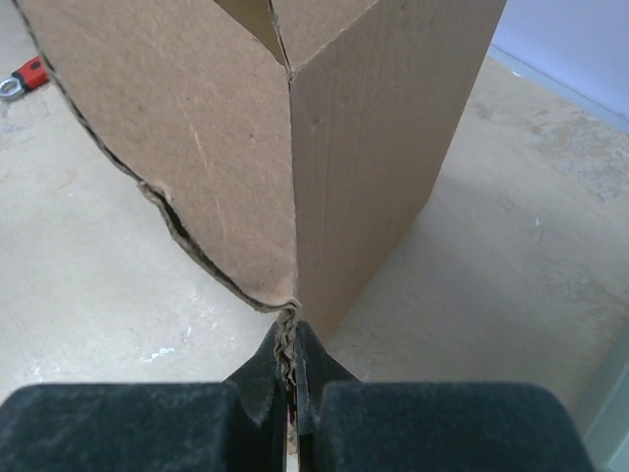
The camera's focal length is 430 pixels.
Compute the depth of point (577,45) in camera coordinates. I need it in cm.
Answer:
45.5 cm
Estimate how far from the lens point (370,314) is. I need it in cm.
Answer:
36.6 cm
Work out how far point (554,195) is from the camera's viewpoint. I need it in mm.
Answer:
408 mm
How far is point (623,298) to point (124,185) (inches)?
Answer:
18.7 in
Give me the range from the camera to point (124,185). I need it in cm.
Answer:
43.9 cm
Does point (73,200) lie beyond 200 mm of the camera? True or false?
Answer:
True
